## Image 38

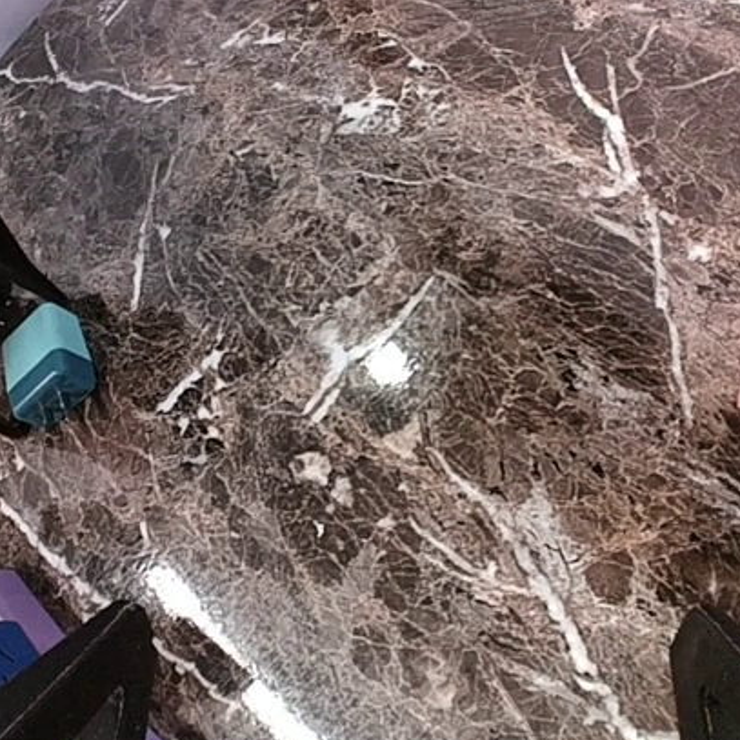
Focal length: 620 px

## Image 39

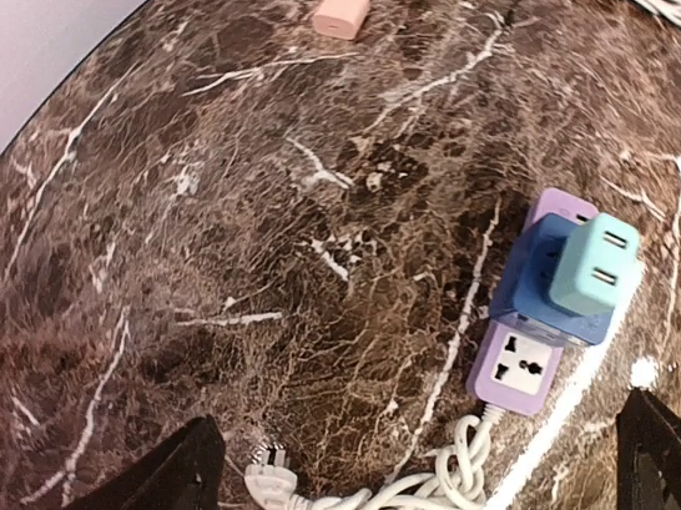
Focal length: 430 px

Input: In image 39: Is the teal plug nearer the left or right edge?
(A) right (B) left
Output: (A) right
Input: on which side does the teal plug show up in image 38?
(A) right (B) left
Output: (B) left
